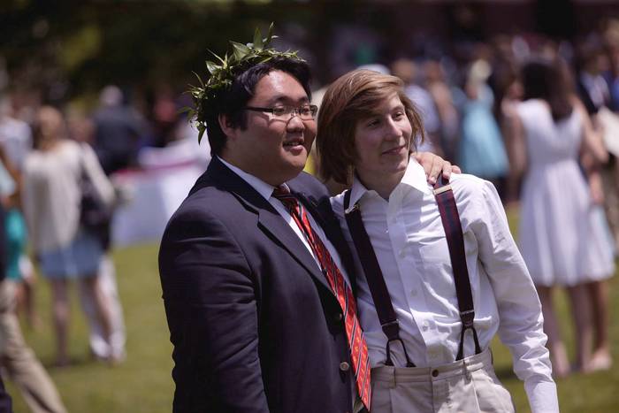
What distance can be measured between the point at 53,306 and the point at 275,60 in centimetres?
1167

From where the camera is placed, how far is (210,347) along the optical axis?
5633 mm

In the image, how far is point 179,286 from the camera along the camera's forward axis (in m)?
5.72

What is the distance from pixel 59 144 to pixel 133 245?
13017 mm

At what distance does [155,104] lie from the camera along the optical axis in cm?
3962

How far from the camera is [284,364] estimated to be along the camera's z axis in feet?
19.2

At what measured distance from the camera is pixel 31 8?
2892 centimetres

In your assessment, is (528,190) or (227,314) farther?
(528,190)

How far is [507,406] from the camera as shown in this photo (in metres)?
6.52

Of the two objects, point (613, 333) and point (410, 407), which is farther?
point (613, 333)

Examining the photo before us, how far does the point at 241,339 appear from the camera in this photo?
562cm

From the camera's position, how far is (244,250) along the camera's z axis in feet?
19.1

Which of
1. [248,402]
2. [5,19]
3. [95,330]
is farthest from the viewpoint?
[5,19]

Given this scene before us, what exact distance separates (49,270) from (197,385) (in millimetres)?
12118

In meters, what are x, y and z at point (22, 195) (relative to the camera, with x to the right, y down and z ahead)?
(-2.59, -0.10, 17.37)

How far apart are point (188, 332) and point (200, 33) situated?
100ft

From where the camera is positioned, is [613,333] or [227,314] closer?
[227,314]

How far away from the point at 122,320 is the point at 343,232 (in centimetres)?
1408

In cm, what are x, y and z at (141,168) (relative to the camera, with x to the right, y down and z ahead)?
(-285, -65, 3266)

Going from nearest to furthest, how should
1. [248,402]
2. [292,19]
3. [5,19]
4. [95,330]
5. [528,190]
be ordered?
[248,402], [528,190], [95,330], [5,19], [292,19]

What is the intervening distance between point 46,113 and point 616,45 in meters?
8.08

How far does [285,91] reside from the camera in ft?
20.4

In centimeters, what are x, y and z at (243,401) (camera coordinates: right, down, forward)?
(-19, 57, 559)
